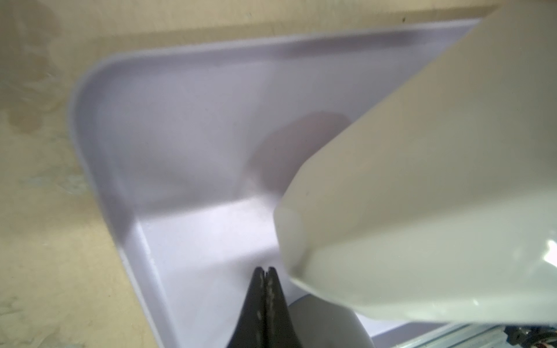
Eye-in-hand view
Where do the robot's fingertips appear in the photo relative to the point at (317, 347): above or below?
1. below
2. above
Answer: 2
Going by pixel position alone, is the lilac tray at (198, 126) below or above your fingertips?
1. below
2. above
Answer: 2
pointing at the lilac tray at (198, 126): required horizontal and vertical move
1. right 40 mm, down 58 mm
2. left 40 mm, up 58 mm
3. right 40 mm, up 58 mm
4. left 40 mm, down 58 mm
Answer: 2
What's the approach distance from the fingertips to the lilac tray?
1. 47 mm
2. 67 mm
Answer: 1
